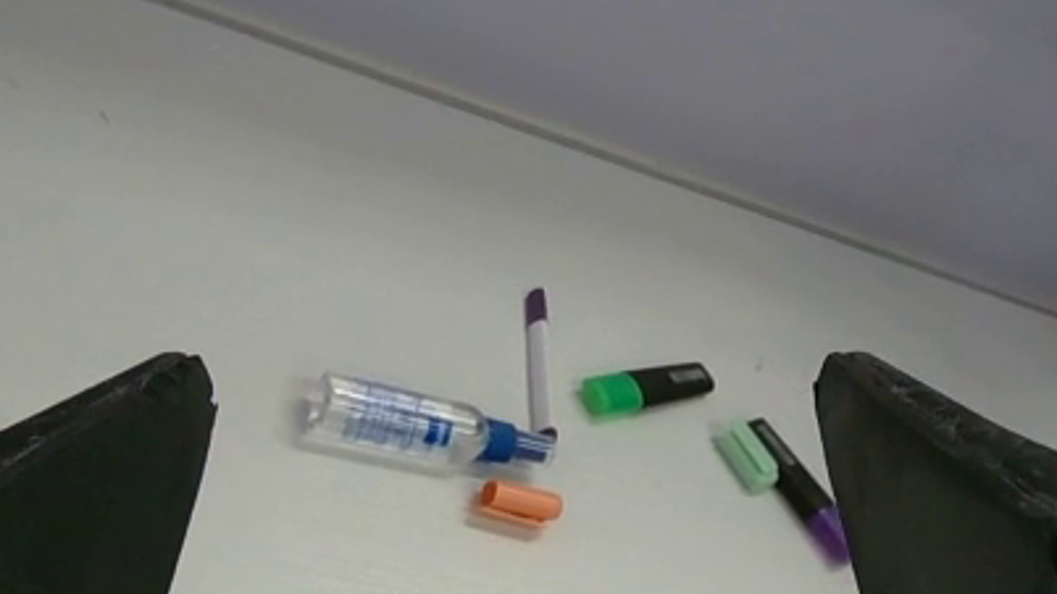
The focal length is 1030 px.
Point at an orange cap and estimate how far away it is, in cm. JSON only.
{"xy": [506, 500], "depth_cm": 52.4}
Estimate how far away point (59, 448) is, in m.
0.107
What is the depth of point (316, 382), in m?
0.539
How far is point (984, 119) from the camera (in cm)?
89.5
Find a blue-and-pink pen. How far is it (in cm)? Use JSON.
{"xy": [540, 421], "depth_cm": 59.4}
